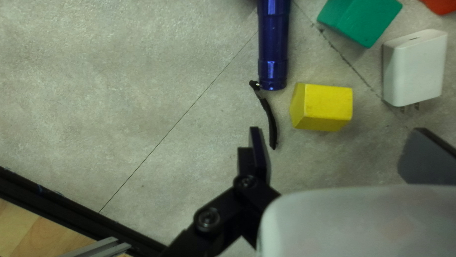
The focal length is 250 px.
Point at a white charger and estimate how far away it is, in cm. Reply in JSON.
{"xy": [414, 67], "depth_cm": 20.2}
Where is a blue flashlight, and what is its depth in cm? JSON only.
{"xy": [273, 45], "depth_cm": 19.2}
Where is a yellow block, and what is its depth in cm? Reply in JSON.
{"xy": [321, 107], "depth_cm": 20.4}
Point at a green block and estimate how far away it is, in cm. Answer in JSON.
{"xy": [360, 19], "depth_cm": 16.7}
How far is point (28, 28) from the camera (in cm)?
20.1
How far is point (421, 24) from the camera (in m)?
0.209
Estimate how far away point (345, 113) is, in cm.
20.6
